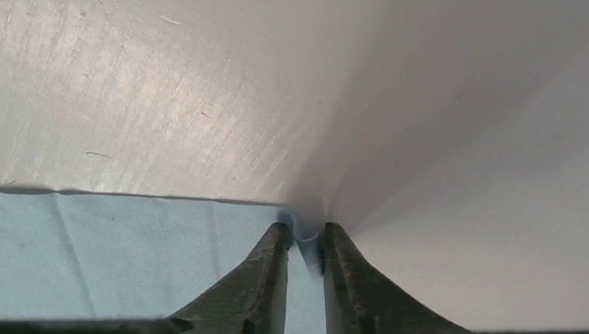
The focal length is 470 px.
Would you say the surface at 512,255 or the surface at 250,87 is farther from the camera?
The surface at 512,255.
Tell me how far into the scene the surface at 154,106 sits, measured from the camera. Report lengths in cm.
About 13.0cm.
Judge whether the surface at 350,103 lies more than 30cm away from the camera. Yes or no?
No.
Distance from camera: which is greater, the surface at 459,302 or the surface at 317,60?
The surface at 459,302.
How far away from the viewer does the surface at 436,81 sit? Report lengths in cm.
About 12.1cm.
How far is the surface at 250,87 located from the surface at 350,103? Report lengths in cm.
About 2.7cm.
